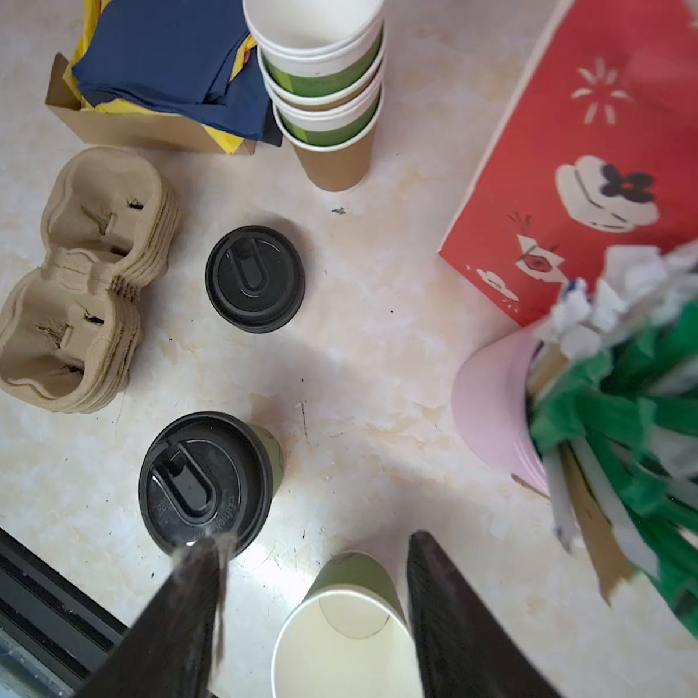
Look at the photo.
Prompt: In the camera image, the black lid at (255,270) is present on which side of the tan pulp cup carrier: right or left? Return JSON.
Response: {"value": "right"}

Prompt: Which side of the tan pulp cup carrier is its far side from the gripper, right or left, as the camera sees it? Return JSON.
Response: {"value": "left"}

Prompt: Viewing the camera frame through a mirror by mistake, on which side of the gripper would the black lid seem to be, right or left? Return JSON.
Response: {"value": "right"}

